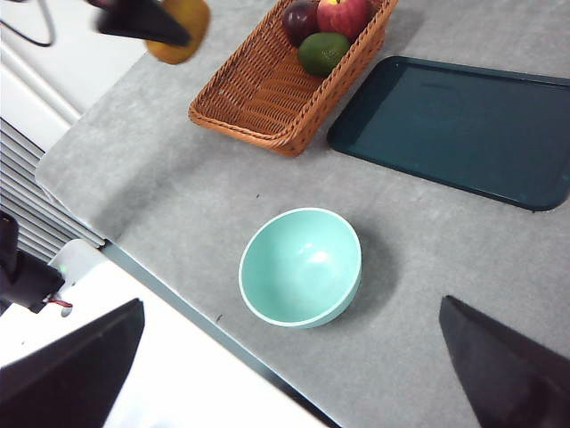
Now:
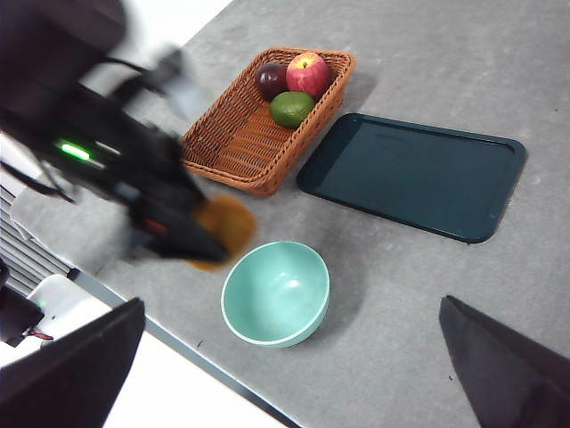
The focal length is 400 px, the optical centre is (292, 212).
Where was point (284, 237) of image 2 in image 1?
[312, 202]
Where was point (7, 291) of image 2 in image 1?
[24, 255]
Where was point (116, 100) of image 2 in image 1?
moved
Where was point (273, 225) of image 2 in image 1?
[301, 188]
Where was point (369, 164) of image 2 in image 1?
[412, 117]
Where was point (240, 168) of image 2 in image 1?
[265, 125]
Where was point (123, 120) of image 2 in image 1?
moved
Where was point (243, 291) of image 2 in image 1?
[265, 263]
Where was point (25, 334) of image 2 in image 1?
[46, 301]
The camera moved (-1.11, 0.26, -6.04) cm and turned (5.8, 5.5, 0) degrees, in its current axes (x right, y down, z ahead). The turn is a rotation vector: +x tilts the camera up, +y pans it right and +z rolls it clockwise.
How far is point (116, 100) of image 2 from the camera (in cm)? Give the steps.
Match in image 1: it moved, so can't triangulate
Depth ≈ 27.4 cm
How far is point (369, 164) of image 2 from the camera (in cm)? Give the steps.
Match in image 1: (412, 117)
Lens distortion: small
With the camera's turn undone = (412, 117) rotated by (-5.8, -5.5, 0) degrees = (369, 161)
Parallax in y = 161 − 164 = -3 px, too small to triangulate
Depth ≈ 55.9 cm
